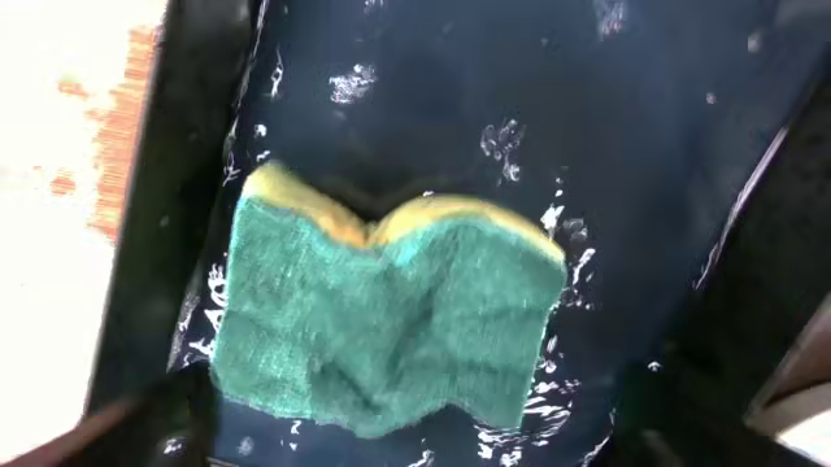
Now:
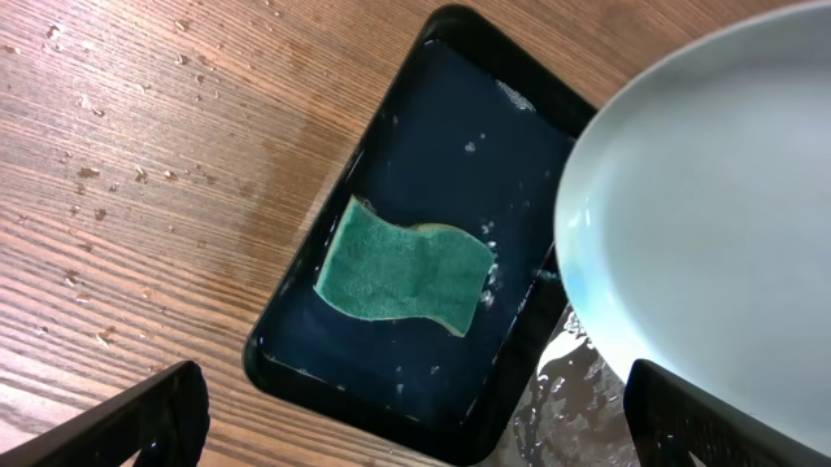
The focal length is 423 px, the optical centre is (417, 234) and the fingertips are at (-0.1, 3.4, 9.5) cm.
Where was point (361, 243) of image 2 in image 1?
[279, 276]
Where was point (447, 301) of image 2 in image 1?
[467, 369]
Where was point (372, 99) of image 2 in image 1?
out of view
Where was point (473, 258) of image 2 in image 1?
[512, 279]
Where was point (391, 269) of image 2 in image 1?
[342, 326]
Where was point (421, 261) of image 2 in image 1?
[397, 309]
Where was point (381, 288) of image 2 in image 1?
[331, 364]
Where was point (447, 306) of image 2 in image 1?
[469, 380]
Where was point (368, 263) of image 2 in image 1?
[298, 314]
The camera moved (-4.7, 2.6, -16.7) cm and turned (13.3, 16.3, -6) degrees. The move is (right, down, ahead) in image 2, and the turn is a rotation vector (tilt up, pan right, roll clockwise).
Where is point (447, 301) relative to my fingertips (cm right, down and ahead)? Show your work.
In image 1: (467, 369)
Lens distortion: small
Without the rotation = (467, 369) rotated by (-13.3, -16.3, 6) degrees = (322, 490)
Disparity in y = 490 - 301 = 189 px
Pixels from centre = 490 - 234 = 256 px
Depth = (focal length × move down - pixels from centre × move ahead) / disparity = (423 × 2.6 - 256 × (-16.7)) / 189 = (1099.8 - (-4275.2)) / 189 = 5375 / 189 = 28.4 cm
Right of the camera = (x - centre x) × depth / focal length = (447 - 417) × 28.4 / 423 = 2.0 cm
Down from the camera = (y - centre y) × depth / focal length = (301 - 234) × 28.4 / 423 = 4.5 cm
Offset = (right, down, depth) - fingertips = (2.0, 4.5, 28.4) - (-0.1, 3.4, 9.5) = (2.1, 1.1, 18.9) cm
Between the fingers? no
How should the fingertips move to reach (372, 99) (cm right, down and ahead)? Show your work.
In image 1: out of view, so can't triangulate
Depth by eye ≈ 29.2 cm
Right of the camera = (x - centre x) × depth / focal length = (372 - 417) × 29.2 / 423 = -3.1 cm
Down from the camera = (y - centre y) × depth / focal length = (99 - 234) × 29.2 / 423 = -9.3 cm
Offset = (right, down, depth) - fingertips = (-3.1, -9.3, 29.2) - (-0.1, 3.4, 9.5) = (-3.0, -12.7, 19.7) cm
Between the fingers? no
